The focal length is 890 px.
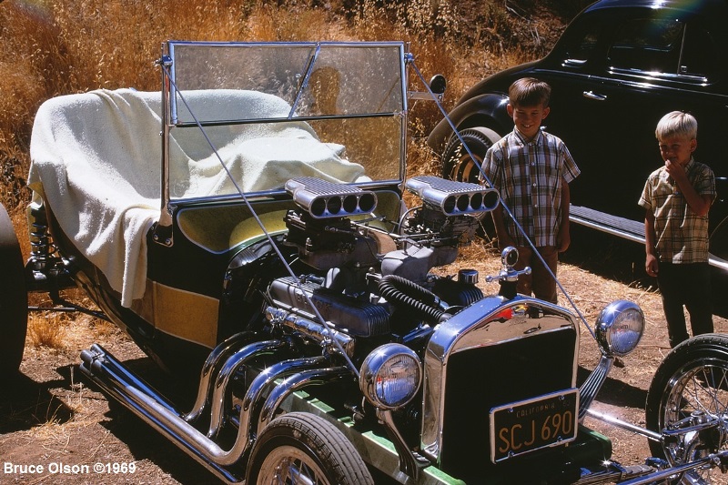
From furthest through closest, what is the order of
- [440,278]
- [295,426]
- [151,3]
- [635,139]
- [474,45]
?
[474,45] > [151,3] > [635,139] > [440,278] > [295,426]

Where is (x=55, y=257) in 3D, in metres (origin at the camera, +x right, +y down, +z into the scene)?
(-1.53, 0.07, 4.39)

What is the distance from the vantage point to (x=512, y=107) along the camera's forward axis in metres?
4.13

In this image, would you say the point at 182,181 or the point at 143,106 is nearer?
the point at 182,181

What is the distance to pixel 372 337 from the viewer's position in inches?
117

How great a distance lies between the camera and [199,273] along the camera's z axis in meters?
3.58

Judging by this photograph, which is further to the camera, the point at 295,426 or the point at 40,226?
the point at 40,226

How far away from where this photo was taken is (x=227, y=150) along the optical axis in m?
3.94

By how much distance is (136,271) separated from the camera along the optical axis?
3648mm

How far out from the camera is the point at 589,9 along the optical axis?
20.7ft

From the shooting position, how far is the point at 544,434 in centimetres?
283

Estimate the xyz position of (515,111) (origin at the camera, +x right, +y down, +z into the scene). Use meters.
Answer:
(0.70, -0.61, 4.10)

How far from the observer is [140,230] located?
142 inches

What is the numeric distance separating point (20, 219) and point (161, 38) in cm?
264

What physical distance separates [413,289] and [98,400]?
1929mm

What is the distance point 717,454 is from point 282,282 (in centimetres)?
163

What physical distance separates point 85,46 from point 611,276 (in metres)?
4.57

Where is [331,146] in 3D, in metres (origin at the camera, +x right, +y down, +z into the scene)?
(-0.14, -0.43, 3.96)

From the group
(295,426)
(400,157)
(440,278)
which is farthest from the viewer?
(400,157)

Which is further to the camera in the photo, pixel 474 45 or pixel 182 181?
pixel 474 45

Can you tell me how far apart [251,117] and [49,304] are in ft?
7.24

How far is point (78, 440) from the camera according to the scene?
3801 millimetres

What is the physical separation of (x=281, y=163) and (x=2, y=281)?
4.47 feet
